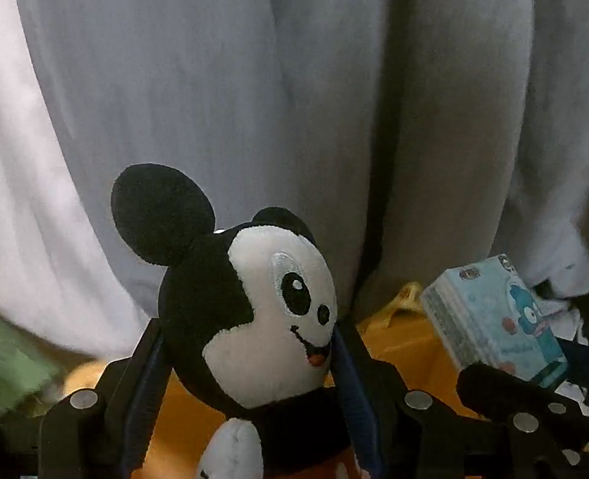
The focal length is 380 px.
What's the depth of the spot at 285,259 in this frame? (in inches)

4.2

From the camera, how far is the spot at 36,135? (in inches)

8.4

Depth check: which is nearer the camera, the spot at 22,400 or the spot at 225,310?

spot at 225,310

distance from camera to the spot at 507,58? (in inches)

7.7

